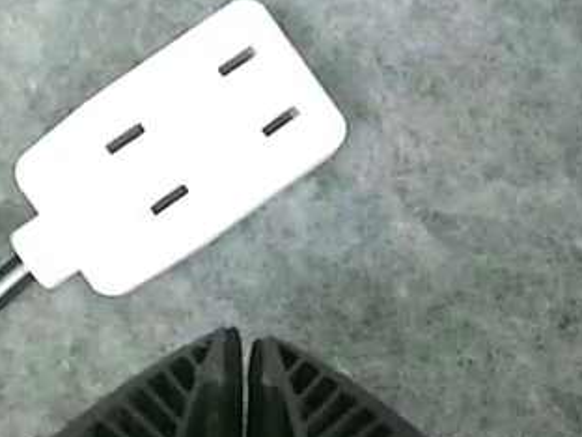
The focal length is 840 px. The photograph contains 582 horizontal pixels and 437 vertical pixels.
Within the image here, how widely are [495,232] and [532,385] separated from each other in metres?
0.030

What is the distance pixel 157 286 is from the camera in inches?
6.08

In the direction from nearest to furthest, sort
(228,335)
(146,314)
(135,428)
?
(135,428)
(228,335)
(146,314)

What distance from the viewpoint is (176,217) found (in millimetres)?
139

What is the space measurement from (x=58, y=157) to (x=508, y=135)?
0.280 feet

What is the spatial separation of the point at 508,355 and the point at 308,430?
68 mm

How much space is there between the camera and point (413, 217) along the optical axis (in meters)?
0.162

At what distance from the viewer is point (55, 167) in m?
0.138

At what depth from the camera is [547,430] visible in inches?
6.46

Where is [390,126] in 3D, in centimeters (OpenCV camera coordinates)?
(1.9, -1.8, 16.3)

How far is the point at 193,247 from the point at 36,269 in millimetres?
27

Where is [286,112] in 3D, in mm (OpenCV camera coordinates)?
(-1, -18, 142)

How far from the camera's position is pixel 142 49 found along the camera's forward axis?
156mm

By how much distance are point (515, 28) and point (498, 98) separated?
0.014 metres

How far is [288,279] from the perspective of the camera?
0.519 feet

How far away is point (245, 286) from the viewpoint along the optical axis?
157mm

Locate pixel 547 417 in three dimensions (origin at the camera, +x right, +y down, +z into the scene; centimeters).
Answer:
(4.9, 3.8, 16.4)

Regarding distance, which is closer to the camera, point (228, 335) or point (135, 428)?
point (135, 428)

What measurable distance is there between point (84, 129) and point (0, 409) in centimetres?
5.2

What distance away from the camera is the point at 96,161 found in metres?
0.138

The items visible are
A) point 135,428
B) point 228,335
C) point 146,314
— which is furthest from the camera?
point 146,314

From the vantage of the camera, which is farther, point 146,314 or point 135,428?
point 146,314
